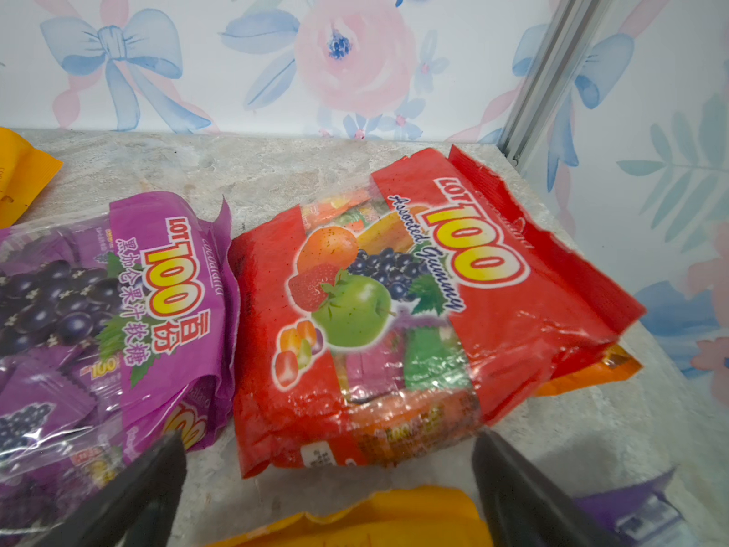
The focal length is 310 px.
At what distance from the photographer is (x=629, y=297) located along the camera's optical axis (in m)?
0.126

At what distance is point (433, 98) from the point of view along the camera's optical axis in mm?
416

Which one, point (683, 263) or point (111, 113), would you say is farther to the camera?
point (111, 113)

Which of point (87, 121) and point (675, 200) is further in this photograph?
point (87, 121)

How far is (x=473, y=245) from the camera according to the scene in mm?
146

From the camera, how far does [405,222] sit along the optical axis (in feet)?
0.526

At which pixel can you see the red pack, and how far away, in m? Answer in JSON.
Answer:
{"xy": [414, 304], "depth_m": 0.133}

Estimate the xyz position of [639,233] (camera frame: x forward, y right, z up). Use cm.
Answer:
(32.2, 26.2, 3.6)

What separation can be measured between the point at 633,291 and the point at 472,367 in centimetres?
30.1

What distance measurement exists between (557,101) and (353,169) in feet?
0.926

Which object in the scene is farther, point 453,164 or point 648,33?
point 648,33

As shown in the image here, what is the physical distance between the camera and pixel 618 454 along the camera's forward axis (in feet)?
0.608

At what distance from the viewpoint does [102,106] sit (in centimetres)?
35.3

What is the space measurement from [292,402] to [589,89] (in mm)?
453

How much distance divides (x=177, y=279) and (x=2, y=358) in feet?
0.236

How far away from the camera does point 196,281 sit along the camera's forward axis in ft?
0.489

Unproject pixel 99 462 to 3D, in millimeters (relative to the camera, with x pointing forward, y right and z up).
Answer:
(112, -106, -71)

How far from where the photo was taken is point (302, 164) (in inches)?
13.38
